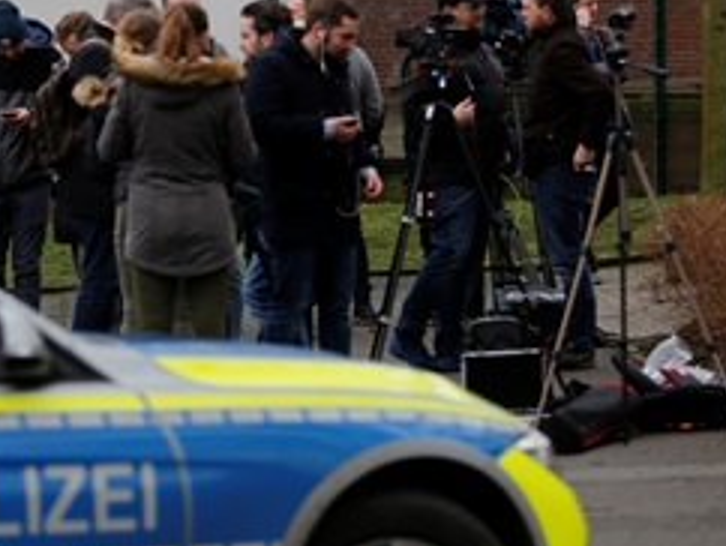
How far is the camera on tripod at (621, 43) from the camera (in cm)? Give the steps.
Endpoints: (625, 5), (614, 70)
True size: about 28.3 cm
Size in the image = sqrt((625 - 614)^2 + (70 - 5)^2) = 66 px
Focal length: about 2930 px
Distance = focal length * true size / size in the image = 2930 * 28.3 / 66 = 1256.3 cm
